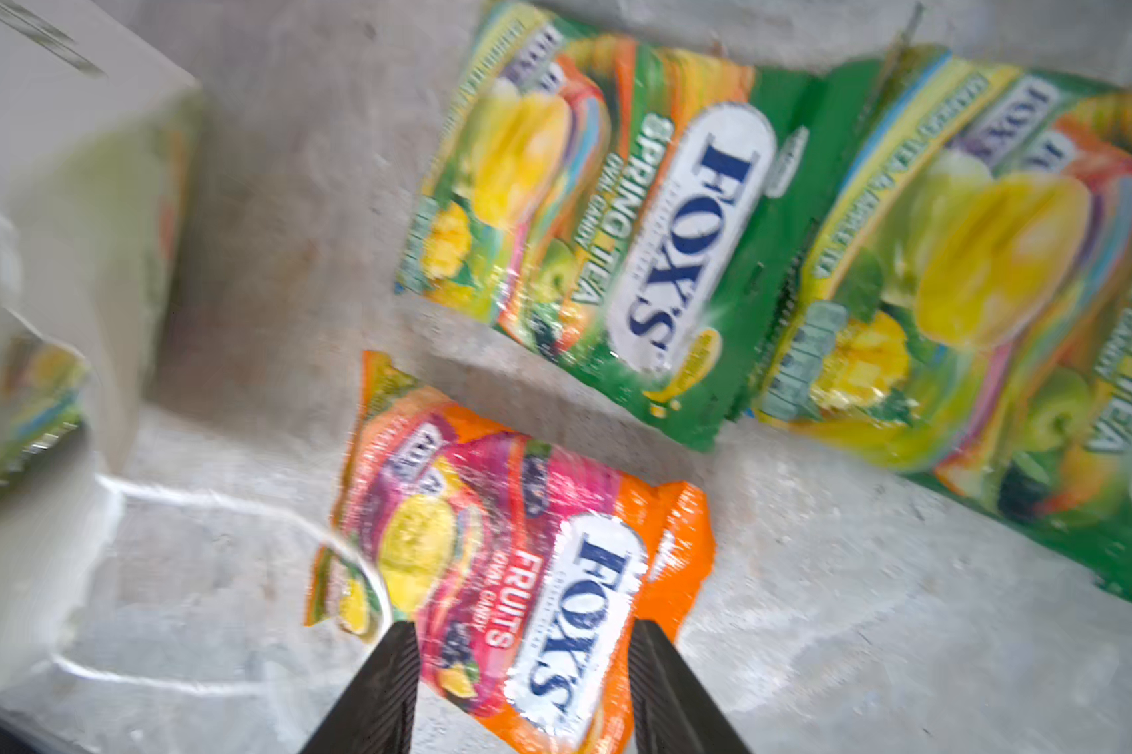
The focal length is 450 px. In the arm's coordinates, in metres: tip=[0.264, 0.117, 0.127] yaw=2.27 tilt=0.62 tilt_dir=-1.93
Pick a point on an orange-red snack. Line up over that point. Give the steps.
Orange-red snack: pixel (523, 547)
Going straight down, the gripper lands at: (588, 540)
Gap right in the picture ≈ -0.026 m
Gap up in the picture ≈ -0.003 m
Picture right, in the arm's axes = (cos(yaw), sin(yaw)) = (cos(2.27), sin(2.27)) = (-0.644, 0.765)
Picture up, in the arm's axes = (-sin(yaw), cos(yaw)) = (-0.765, -0.644)
Move = gap right * picture right + gap up * picture up = -0.026 * (-0.644, 0.765) + (-0.003) * (-0.765, -0.644) = (0.019, -0.018) m
New position = tip + move = (0.264, 0.117) + (0.019, -0.018) = (0.283, 0.099) m
Length of the move = sqrt(0.019^2 + (-0.018)^2) = 0.026 m
Lined up before the move (within 0.02 m)? 0.026 >= 0.02, so no
